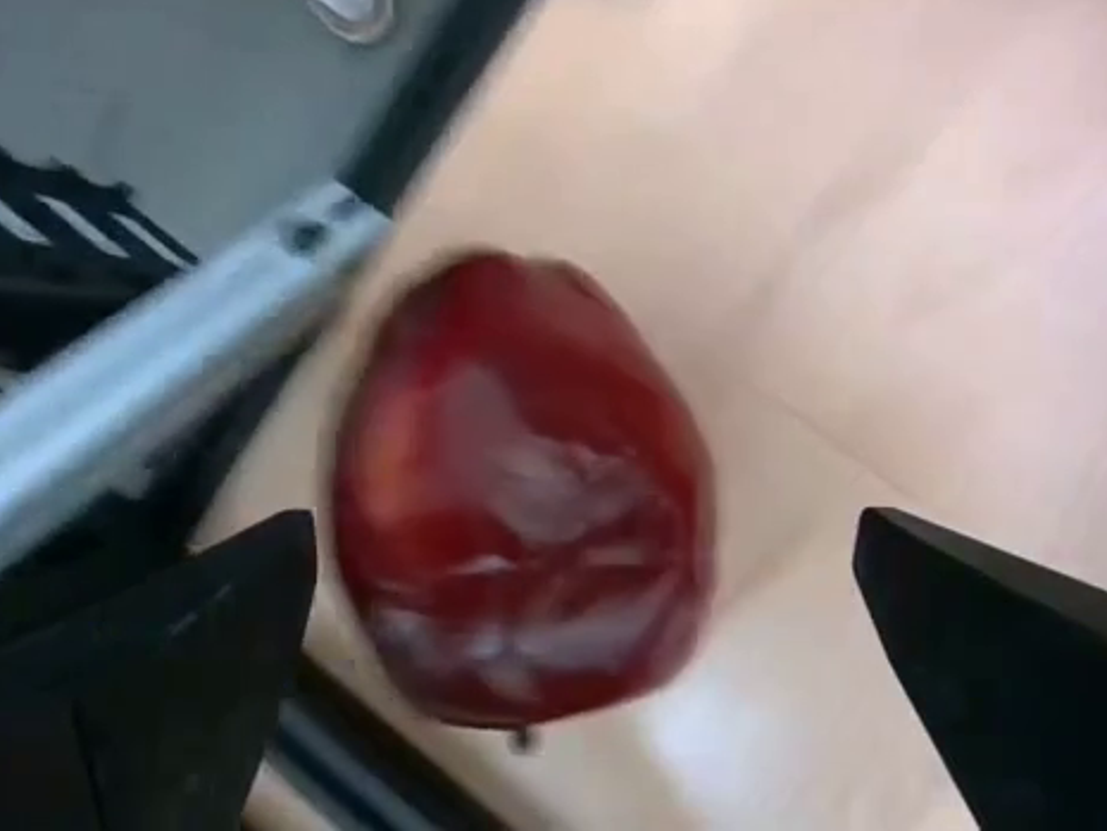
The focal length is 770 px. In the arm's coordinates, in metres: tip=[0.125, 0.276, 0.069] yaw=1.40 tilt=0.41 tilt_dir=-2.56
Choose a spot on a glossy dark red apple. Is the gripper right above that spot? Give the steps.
Glossy dark red apple: pixel (524, 470)
Spot straight below the gripper: (598, 522)
Offset right in the picture ~ -0.011 m
Offset up in the picture ~ 0.007 m
Picture right, in the arm's axes = (cos(yaw), sin(yaw)) = (cos(1.40), sin(1.40)) = (0.170, 0.985)
Picture up, in the arm's axes = (-sin(yaw), cos(yaw)) = (-0.985, 0.170)
Move = offset right * picture right + offset up * picture up = -0.011 * (0.170, 0.985) + 0.007 * (-0.985, 0.170) = (-0.009, -0.010) m
Target = tip + move = (0.125, 0.276) + (-0.009, -0.010) = (0.116, 0.266) m
Distance to move = sqrt((-0.009)**2 + (-0.010)**2) = 0.013 m
Lined up (within 0.02 m)? 0.013 < 0.02, so yes
